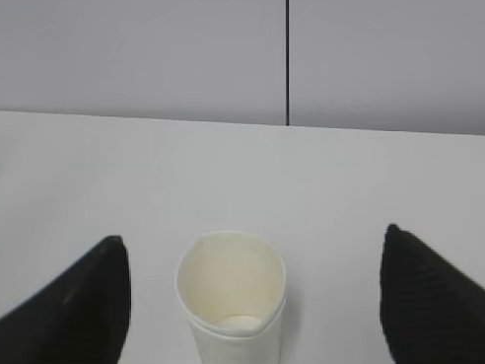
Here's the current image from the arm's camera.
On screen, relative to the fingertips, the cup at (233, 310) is lower.
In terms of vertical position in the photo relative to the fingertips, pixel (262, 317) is further down.
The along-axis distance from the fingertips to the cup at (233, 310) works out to 0.18 metres.
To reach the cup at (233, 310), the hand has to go left.
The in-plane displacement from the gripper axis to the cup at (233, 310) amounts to 0.01 metres left and 0.18 metres down.
